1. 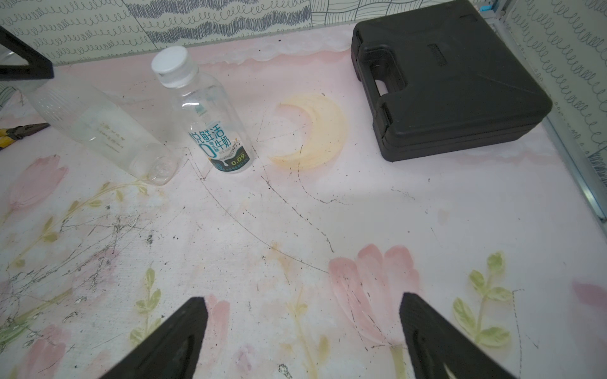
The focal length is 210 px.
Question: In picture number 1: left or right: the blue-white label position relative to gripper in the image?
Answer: Left

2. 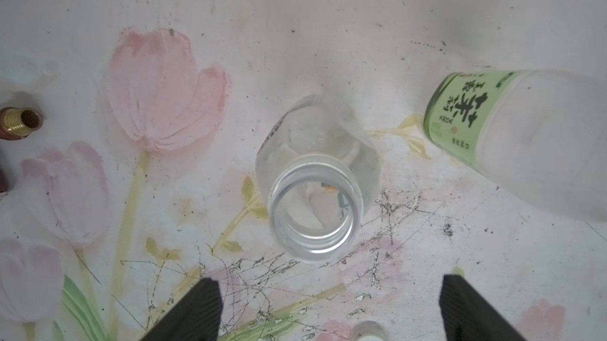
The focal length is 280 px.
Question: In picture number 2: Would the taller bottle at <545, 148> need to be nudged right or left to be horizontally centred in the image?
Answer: Left

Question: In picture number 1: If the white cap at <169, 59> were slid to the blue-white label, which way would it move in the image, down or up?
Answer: Down

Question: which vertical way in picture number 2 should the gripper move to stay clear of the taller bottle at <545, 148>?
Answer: Down

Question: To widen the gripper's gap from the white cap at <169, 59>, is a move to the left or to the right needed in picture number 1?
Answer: Right

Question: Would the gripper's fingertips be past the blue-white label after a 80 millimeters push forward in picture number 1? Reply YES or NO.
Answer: NO

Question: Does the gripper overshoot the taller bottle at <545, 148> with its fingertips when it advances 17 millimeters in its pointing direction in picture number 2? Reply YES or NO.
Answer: NO

